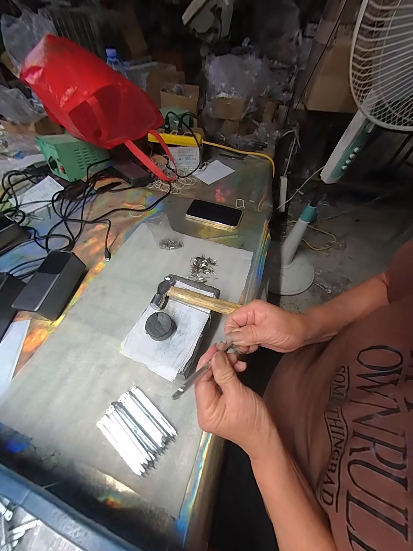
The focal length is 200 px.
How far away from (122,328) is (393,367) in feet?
1.228

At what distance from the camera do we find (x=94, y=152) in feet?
1.917

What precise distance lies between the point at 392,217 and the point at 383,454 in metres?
1.460

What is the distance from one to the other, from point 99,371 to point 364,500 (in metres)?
0.344

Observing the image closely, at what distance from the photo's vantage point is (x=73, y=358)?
335mm

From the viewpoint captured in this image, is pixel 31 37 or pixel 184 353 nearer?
pixel 184 353

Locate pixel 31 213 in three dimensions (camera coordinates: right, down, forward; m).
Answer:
(-0.463, -0.165, 0.527)

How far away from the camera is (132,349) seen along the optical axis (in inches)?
11.31

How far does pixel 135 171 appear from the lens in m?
0.612

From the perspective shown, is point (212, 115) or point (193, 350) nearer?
point (193, 350)

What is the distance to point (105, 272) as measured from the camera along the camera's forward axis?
43.8cm

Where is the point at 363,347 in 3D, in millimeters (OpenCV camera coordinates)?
(176, 80, 223)

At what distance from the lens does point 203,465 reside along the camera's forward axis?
0.873 ft

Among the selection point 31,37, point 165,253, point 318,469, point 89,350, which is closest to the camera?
point 318,469

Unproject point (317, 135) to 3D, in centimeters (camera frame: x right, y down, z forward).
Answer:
(56.7, -71.8, 101.9)

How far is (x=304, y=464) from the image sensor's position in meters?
0.231

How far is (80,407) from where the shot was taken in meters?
0.299

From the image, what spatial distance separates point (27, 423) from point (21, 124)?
93.1cm

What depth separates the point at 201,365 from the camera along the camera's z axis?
0.690 ft

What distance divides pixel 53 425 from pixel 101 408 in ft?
0.214

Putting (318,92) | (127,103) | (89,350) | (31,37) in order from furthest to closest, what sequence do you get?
(31,37), (318,92), (127,103), (89,350)

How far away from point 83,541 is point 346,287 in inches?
45.43

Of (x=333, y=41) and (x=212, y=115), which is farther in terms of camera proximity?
(x=212, y=115)
